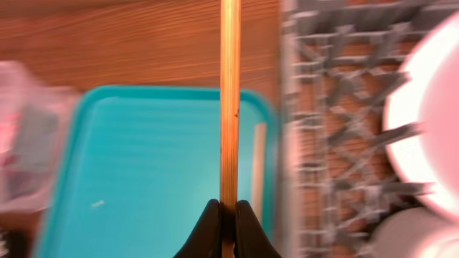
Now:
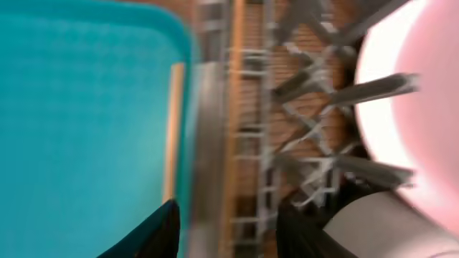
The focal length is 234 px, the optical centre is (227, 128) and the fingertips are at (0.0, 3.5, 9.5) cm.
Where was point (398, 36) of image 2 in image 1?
[413, 97]
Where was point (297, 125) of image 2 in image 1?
[346, 162]
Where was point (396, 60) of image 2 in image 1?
[418, 114]
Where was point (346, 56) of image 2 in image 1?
[376, 113]
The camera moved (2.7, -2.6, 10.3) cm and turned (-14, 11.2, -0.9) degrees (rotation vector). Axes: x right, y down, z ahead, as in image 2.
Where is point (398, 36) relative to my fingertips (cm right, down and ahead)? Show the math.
Match in image 1: (413, 97)
Lens distortion: small
Without the rotation = (413, 97) rotated by (14, -11.2, 0.9) degrees = (357, 46)
Disparity in x = 357 − 398 = -41 px
Pixels from centre = 357 − 227 = 130 px
Depth = (focal length × move right − pixels from centre × move ahead) / disparity = (234 × 2.7 − 130 × 10.3) / (-41) = (631.8 − 1339) / (-41) = -707.2 / (-41) = 17.2 cm
Right of the camera ≈ 12.7 cm
Down from the camera ≈ -6.9 cm
Offset = (right, down, depth) − fingertips = (12.7, -6.9, 17.2) − (0.0, 3.5, 9.5) = (12.7, -10.4, 7.7) cm
Between the fingers? no
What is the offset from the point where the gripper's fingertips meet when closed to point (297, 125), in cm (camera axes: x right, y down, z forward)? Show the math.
Match in image 1: (346, 162)
Lens distortion: small, but the point shifts too little to triangulate reliably
Estimated depth ≈ 19.9 cm
Right of the camera = (x − centre x) × depth / focal length = (297 − 227) × 19.9 / 234 = 6.0 cm
Down from the camera = (y − centre y) × depth / focal length = (125 − 128) × 19.9 / 234 = -0.3 cm
Offset = (right, down, depth) − fingertips = (6.0, -0.3, 19.9) − (0.0, 3.5, 9.5) = (6.0, -3.8, 10.4) cm
Between the fingers? no
